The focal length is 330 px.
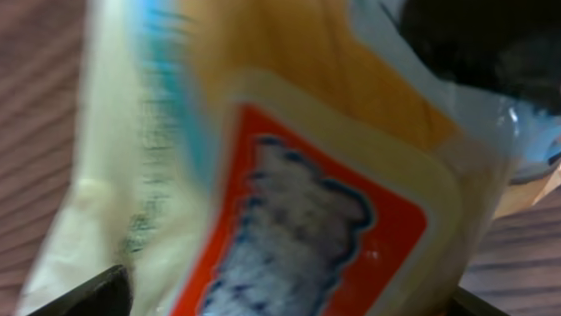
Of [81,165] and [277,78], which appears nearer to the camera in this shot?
[277,78]

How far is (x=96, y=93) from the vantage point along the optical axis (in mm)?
103

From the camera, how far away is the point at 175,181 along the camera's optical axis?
4.00 inches

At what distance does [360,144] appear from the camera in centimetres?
8.8

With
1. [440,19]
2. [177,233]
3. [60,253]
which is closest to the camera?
[440,19]

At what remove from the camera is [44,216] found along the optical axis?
0.12 meters

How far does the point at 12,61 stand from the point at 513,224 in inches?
6.59

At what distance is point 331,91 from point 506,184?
0.05 metres

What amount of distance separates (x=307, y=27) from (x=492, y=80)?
48mm

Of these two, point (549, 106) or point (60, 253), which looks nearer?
point (549, 106)

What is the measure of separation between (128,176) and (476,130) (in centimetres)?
10.5

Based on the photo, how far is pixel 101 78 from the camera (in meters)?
0.10

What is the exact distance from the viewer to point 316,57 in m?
0.09

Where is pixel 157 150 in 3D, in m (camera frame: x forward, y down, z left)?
(0.102, -0.002, 0.039)

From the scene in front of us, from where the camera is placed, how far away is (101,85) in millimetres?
101

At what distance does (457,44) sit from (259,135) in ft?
0.18

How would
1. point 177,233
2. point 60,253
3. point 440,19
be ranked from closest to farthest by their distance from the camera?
point 440,19
point 177,233
point 60,253

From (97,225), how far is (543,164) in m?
0.14

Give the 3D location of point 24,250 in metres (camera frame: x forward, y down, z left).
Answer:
(0.127, 0.038, 0.105)

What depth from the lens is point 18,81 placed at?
10.7 centimetres

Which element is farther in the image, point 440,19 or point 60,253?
point 60,253

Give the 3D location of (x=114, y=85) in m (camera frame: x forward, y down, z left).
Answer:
(0.100, -0.023, 0.052)

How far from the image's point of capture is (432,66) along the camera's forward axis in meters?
0.08
